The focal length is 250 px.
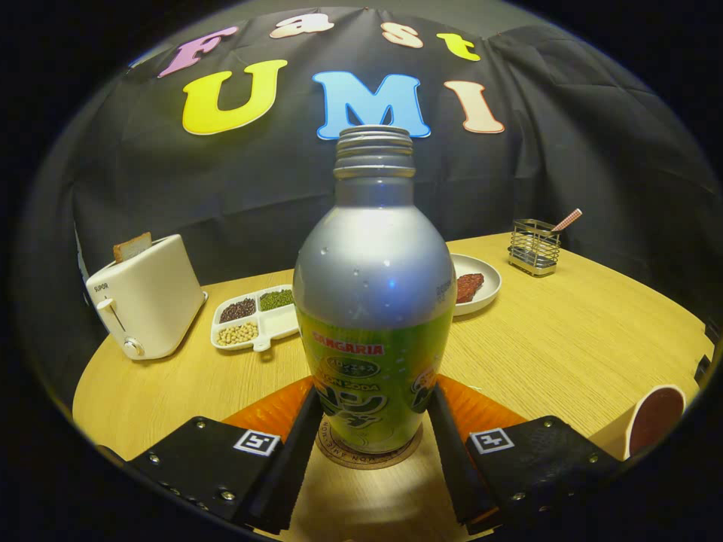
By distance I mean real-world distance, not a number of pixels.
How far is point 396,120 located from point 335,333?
0.74 meters

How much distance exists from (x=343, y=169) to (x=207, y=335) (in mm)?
362

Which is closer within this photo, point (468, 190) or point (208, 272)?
point (208, 272)

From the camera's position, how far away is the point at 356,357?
7.8 cm

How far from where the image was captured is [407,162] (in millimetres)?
77

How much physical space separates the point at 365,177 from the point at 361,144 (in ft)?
0.05

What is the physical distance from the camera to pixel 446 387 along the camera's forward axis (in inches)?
4.52

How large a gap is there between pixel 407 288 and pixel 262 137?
2.114 ft

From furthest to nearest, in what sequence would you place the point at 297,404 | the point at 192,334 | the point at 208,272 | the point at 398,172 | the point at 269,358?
the point at 208,272 > the point at 192,334 > the point at 269,358 > the point at 297,404 > the point at 398,172

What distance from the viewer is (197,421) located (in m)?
0.07

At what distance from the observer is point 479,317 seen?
29.9cm

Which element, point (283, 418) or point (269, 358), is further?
point (269, 358)

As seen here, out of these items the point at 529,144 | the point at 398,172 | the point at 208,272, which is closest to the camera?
the point at 398,172

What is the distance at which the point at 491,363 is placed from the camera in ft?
0.71

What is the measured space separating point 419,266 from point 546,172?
103.4cm

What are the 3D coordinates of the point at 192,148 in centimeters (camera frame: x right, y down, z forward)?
(-44.0, -36.4, 44.4)

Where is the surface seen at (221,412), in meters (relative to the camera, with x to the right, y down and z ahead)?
(-0.147, 0.163, 0.183)

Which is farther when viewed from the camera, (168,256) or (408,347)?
(168,256)

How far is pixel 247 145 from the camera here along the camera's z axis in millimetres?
498

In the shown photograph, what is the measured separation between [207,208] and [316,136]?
0.34 m

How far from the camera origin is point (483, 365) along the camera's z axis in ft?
0.72

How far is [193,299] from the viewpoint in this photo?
367mm

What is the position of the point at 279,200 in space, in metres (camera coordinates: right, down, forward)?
(-0.203, -0.200, 0.567)
